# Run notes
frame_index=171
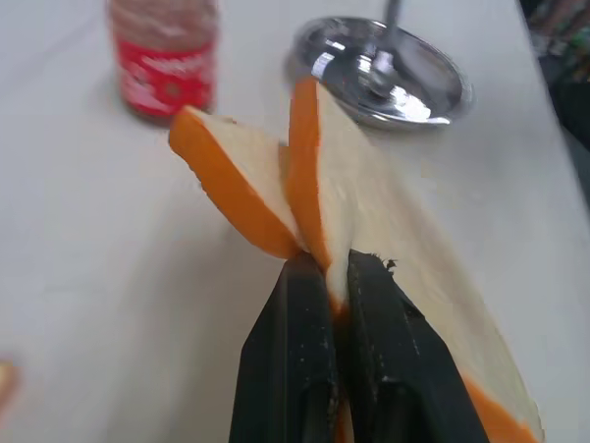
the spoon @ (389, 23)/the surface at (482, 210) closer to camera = The surface at (482, 210).
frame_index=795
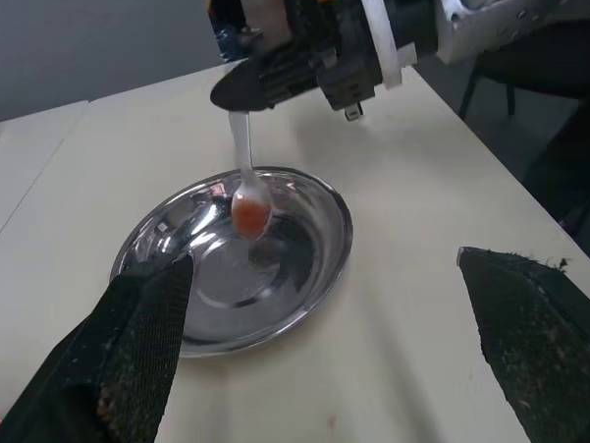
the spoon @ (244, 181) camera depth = 9 in.
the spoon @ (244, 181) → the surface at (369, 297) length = 4 in.
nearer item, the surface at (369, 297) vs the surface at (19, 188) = The surface at (369, 297).
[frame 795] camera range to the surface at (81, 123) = 19 in.
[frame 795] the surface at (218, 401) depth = 7 in.
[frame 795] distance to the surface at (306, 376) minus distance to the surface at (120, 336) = 5 in.
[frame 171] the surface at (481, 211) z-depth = 10 in.
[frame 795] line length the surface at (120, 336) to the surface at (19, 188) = 16 in.
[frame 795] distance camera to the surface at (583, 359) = 2 in.
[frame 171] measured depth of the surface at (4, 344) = 6 in.
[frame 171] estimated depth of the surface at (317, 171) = 4 in.
